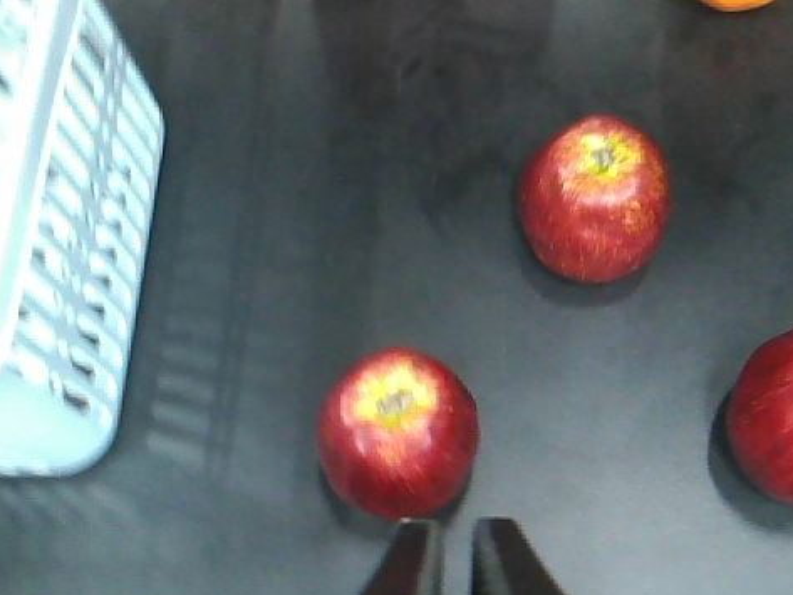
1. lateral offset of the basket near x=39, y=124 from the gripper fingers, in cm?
Roughly 16.2 centimetres left.
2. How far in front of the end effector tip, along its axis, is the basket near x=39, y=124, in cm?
Around 24.8 centimetres to go.
